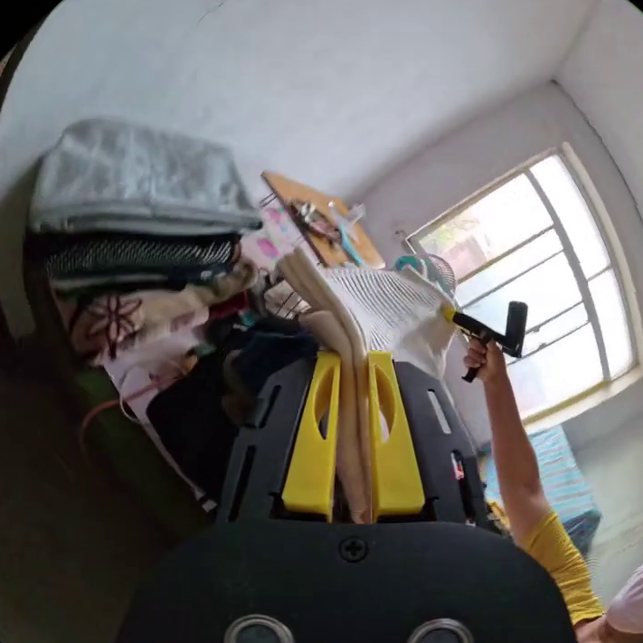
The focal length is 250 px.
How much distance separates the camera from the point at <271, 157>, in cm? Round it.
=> About 119 cm.
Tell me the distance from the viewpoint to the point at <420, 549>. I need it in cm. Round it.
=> About 4 cm.
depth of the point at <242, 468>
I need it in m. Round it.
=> About 0.07 m.
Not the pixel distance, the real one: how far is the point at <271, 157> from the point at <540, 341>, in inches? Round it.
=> About 115 in.
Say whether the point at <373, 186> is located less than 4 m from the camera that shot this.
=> Yes.
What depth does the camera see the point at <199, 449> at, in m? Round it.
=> About 0.28 m.
